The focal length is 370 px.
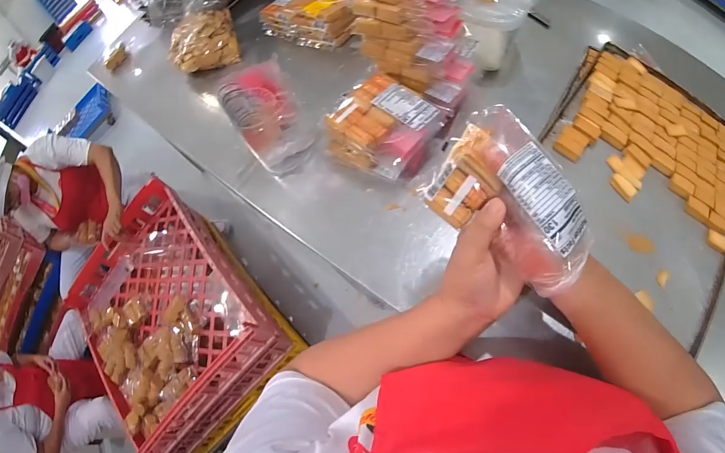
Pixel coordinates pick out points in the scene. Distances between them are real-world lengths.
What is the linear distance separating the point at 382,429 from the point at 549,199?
20.1 centimetres

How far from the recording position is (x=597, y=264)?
0.839ft

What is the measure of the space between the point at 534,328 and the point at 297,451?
31.5 centimetres

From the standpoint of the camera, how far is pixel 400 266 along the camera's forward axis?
1.548ft

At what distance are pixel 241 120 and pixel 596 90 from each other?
512 millimetres

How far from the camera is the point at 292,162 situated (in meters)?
0.573

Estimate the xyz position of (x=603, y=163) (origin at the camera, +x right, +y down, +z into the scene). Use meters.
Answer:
(0.309, -0.092, 0.404)

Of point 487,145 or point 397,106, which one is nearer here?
point 487,145

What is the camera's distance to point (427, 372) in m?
0.296

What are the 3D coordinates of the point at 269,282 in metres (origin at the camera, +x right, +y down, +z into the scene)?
(-0.414, 0.239, 1.592)

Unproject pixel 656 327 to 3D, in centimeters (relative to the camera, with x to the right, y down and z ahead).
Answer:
(24.4, 7.9, 22.7)

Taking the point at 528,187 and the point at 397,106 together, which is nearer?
the point at 528,187

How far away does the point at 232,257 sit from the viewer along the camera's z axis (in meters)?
1.391

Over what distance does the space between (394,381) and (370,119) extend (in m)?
0.314

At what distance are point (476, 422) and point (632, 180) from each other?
1.241ft

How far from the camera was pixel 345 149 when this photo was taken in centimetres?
50.5

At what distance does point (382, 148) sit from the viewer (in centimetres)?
47.8

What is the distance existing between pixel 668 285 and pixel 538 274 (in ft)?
0.791

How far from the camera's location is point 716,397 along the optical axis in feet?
0.631

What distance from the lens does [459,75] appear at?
1.496ft
